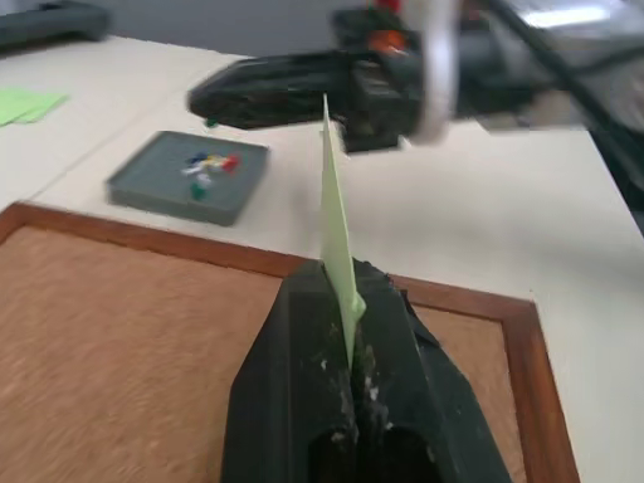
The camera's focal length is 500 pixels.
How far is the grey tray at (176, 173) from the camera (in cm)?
34.8
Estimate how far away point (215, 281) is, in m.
0.245
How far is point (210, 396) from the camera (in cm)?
19.1
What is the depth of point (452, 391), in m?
0.064
